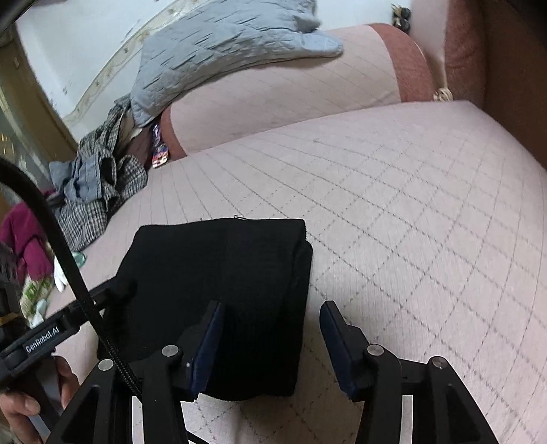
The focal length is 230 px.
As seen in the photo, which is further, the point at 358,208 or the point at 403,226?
the point at 358,208

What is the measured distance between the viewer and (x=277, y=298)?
0.134 meters

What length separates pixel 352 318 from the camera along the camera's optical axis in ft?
0.480

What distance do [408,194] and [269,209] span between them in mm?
163

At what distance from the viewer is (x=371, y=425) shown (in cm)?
3.7

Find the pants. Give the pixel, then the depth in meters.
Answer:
(229,275), 0.145 meters

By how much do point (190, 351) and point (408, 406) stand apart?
0.426 ft

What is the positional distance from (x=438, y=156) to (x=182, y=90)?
2.212 feet

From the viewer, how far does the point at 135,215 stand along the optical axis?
461 mm

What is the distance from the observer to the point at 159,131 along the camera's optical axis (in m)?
0.688

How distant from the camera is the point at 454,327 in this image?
106mm

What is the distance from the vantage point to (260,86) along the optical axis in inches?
19.49

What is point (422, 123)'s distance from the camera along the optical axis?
1.002 ft

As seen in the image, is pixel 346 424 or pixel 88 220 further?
pixel 88 220

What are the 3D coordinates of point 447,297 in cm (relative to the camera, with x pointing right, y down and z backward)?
(12.9, 5.0, -12.3)

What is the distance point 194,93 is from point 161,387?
0.707 m

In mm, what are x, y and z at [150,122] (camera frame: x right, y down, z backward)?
(-427, -366, -667)
